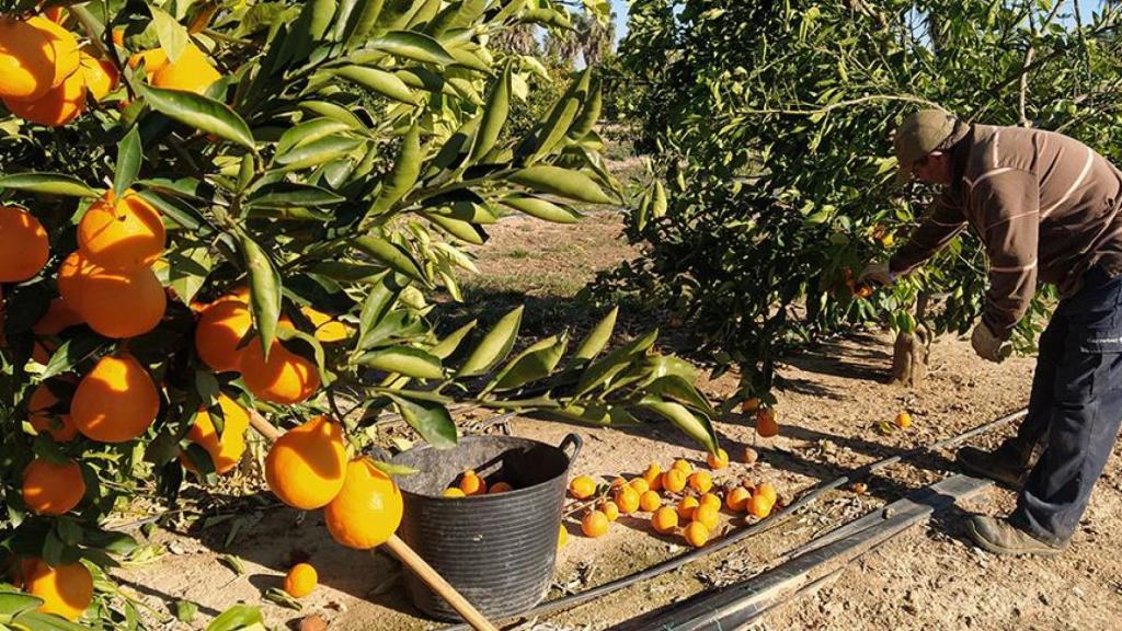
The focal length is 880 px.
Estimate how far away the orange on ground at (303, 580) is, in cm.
269.1
